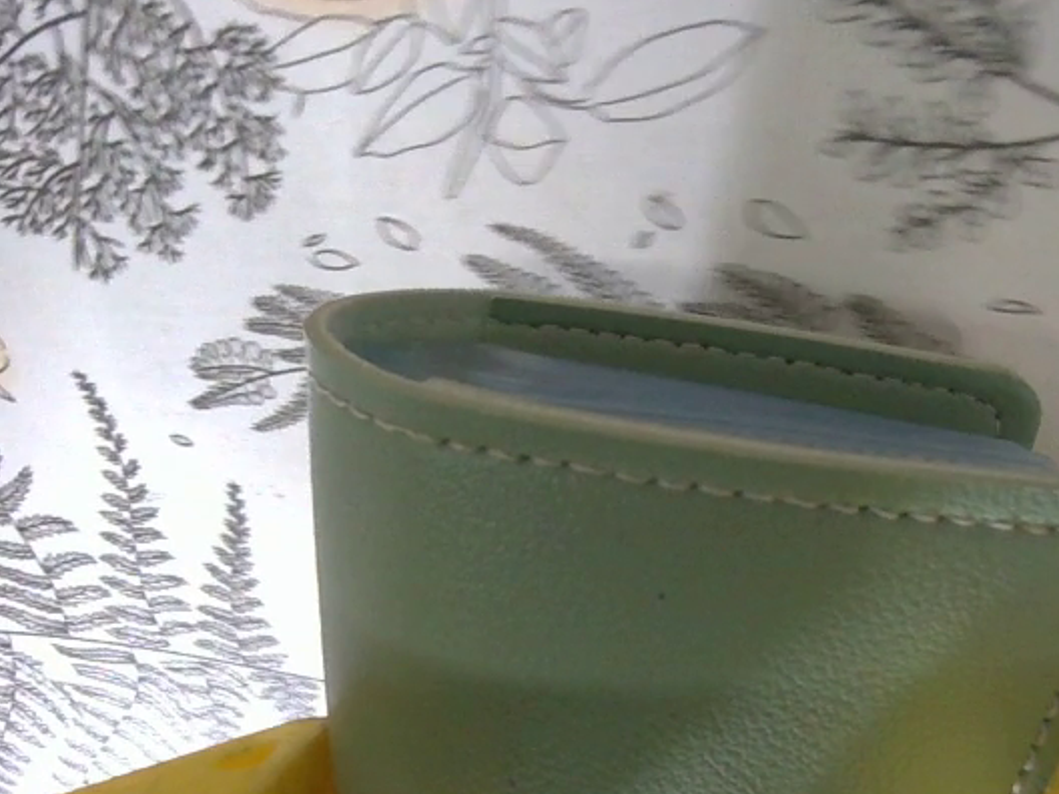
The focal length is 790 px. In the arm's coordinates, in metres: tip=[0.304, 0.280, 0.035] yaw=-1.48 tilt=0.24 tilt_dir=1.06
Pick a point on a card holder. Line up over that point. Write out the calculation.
Card holder: pixel (694, 676)
Going straight down, the gripper lands at: (649, 752)
Error right in the picture: about 0.009 m
Error up in the picture: about 0.027 m
Picture right, in the arm's axes = (cos(yaw), sin(yaw)) = (cos(-1.48), sin(-1.48)) = (0.091, -0.996)
Picture up, in the arm's axes = (-sin(yaw), cos(yaw)) = (0.996, 0.091)
Move = error right * picture right + error up * picture up = 0.009 * (0.091, -0.996) + 0.027 * (0.996, 0.091) = (0.028, -0.007) m
Target = tip + move = (0.304, 0.280) + (0.028, -0.007) = (0.332, 0.273) m
Length of the move = sqrt(0.028^2 + (-0.007)^2) = 0.029 m
Lined up already (within 0.02 m)? 0.029 >= 0.02, so no
